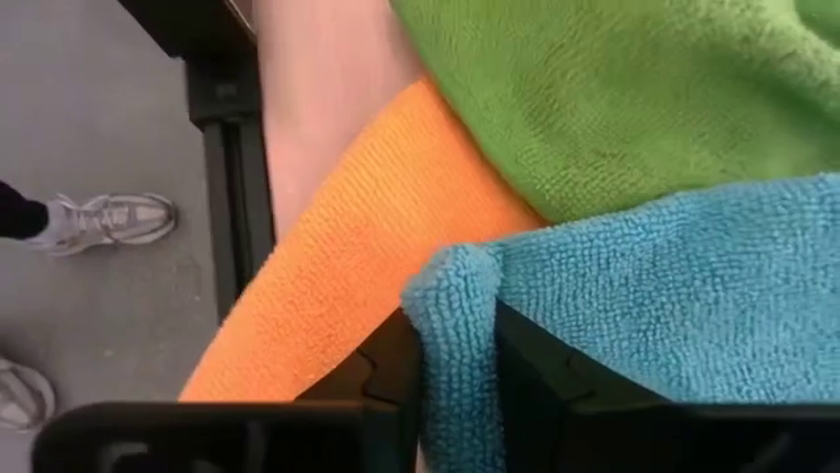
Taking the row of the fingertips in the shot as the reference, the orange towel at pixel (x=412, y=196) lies above it.
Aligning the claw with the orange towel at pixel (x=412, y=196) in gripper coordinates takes 1.1 cm left and 2.1 cm up.
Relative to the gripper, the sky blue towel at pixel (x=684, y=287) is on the right.
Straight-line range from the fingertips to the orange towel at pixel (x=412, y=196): 4.2 cm.
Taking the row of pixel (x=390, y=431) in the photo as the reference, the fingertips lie above it.
